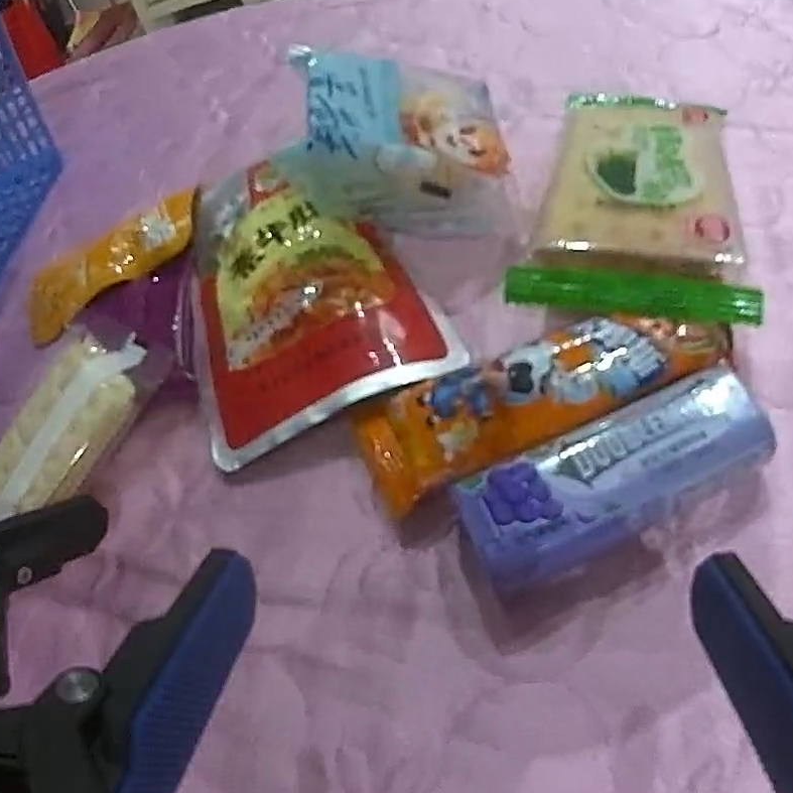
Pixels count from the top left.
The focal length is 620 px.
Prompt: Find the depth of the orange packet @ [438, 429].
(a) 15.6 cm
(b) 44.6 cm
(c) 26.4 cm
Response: (a)

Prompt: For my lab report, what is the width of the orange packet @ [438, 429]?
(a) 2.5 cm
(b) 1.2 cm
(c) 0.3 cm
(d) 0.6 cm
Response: (a)

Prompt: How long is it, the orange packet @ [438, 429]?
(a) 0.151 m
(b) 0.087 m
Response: (b)

